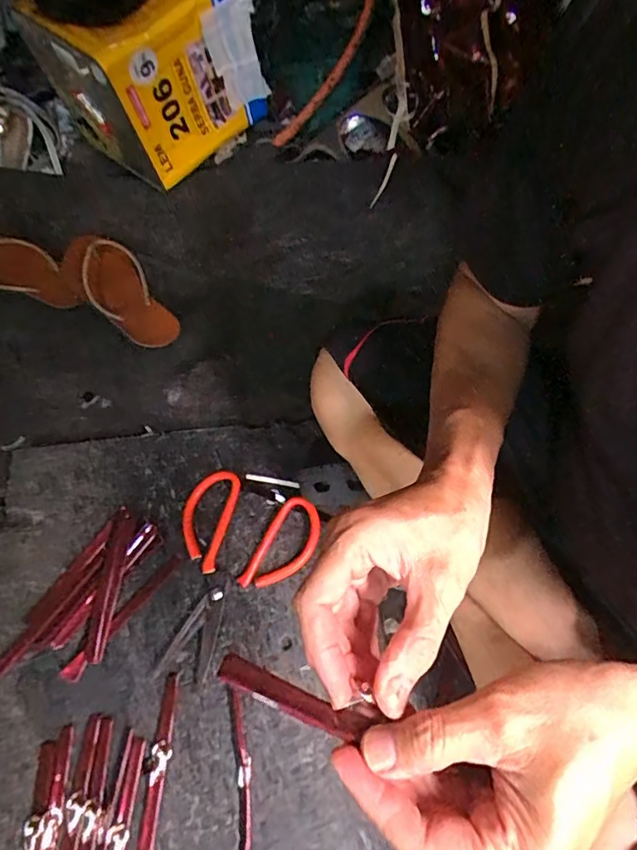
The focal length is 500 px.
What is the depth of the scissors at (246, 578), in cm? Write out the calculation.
Opposite edges: (237, 474), (199, 686)
Real size across the line of sight ≈ 23.2 cm
Apparent size = √((237 − 199)² + (686 − 474)²) = 215 px
Depth = focal length × real size / apparent size = 500 × 23.2 / 215 = 54.0 cm
